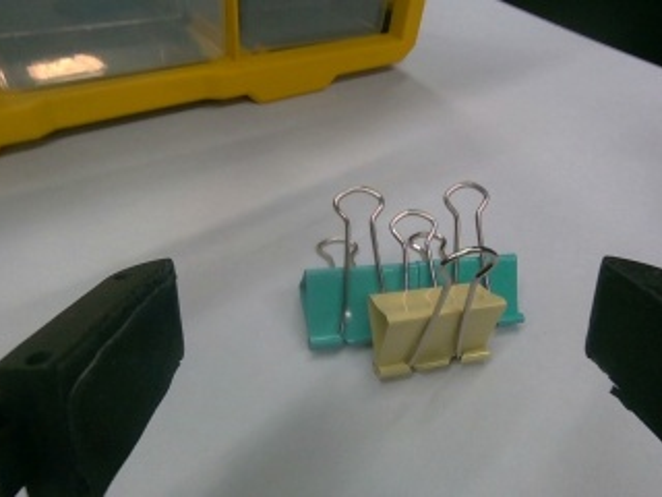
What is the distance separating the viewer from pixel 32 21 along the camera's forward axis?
193 mm

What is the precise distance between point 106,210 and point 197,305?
0.219ft

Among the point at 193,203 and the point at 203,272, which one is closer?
the point at 203,272

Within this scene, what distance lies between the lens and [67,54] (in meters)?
0.21

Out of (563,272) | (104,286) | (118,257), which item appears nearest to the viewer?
(104,286)

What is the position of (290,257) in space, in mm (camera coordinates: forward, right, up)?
(186, -17, -4)

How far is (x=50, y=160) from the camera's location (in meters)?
0.21

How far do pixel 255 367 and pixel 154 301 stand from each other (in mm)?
76

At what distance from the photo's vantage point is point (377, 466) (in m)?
0.13

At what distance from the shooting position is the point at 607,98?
0.35m

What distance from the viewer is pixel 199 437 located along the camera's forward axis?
0.431 feet

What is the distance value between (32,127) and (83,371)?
191mm

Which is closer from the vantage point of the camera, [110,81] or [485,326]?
[485,326]

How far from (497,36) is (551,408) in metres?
0.38

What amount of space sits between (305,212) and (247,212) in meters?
0.03

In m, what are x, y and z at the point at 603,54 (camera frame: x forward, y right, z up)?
(0.419, 0.259, 0.184)

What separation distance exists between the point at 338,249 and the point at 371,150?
0.08m

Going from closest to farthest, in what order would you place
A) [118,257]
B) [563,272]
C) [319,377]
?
[319,377] < [118,257] < [563,272]

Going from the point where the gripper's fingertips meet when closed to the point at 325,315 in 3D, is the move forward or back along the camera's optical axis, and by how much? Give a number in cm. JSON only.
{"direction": "forward", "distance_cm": 4.4}

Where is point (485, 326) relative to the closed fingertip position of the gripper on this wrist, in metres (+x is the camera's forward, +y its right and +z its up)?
(0.040, 0.041, -0.020)

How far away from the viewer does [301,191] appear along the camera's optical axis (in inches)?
8.58

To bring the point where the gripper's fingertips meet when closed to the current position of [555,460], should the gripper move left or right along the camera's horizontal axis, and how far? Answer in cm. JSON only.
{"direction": "right", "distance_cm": 5.8}

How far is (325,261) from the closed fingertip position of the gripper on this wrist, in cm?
7.6

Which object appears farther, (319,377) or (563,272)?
(563,272)

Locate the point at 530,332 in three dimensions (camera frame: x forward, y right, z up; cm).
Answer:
(17.4, 7.8, -3.3)

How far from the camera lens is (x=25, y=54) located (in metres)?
0.20

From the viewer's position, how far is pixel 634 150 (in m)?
0.29
